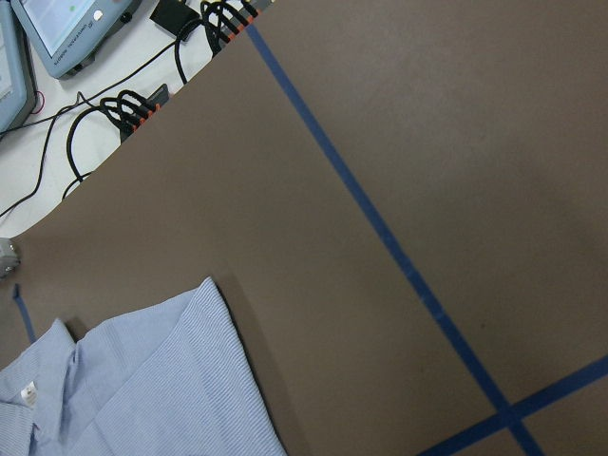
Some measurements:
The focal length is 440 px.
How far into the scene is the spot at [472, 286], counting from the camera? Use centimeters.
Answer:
31.4 cm
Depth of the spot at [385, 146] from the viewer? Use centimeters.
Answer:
35.5 cm
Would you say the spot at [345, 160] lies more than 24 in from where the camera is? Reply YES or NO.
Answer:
NO
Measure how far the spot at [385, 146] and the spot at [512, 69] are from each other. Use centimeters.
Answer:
10.6 cm
